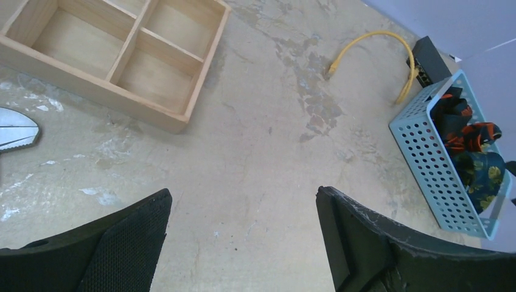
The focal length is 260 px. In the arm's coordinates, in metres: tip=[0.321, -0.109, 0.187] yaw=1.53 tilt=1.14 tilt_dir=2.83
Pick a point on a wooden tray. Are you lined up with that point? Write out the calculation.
Wooden tray: pixel (122, 51)
Where the gripper would land if lowered vertically: (176, 201)
Offset right in the image ≈ -0.072 m
Offset up in the image ≈ 0.132 m
Image right, in the arm's axes = (cos(yaw), sin(yaw)) = (cos(1.53), sin(1.53)) = (0.041, 0.999)
Image up, in the arm's axes = (-sin(yaw), cos(yaw)) = (-0.999, 0.041)
Move = offset right × image right + offset up × image up = -0.072 × (0.041, 0.999) + 0.132 × (-0.999, 0.041) = (-0.135, -0.067) m
Target = tip + move = (0.321, -0.109) + (-0.135, -0.067) = (0.186, -0.176) m
Length of the move = √((-0.135)² + (-0.067)²) = 0.151 m
Lined up (within 0.02 m)? 0.151 ≥ 0.02, so no
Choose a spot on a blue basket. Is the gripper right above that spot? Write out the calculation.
Blue basket: pixel (412, 129)
Where the gripper would land if lowered vertically: (176, 201)
Offset right in the image ≈ 0.407 m
Offset up in the image ≈ 0.138 m
Image right, in the arm's axes = (cos(yaw), sin(yaw)) = (cos(1.53), sin(1.53)) = (0.041, 0.999)
Image up, in the arm's axes = (-sin(yaw), cos(yaw)) = (-0.999, 0.041)
Move = offset right × image right + offset up × image up = 0.407 × (0.041, 0.999) + 0.138 × (-0.999, 0.041) = (-0.121, 0.412) m
Target = tip + move = (0.321, -0.109) + (-0.121, 0.412) = (0.200, 0.303) m
Length of the move = √((-0.121)² + 0.412²) = 0.429 m
Lined up (within 0.02 m)? 0.429 ≥ 0.02, so no
